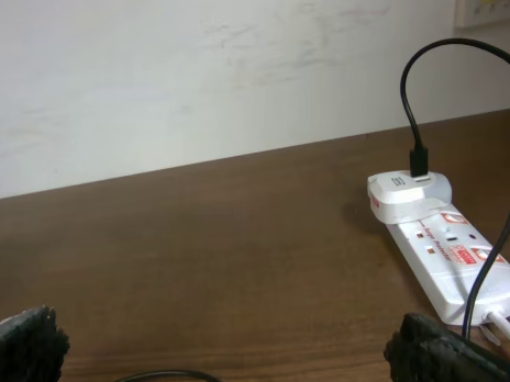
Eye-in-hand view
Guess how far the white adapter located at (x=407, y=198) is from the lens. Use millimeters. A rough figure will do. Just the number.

331

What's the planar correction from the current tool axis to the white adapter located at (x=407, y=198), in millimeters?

164 to the right and 68 down

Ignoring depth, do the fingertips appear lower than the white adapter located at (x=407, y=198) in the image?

yes

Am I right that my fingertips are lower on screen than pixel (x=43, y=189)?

yes

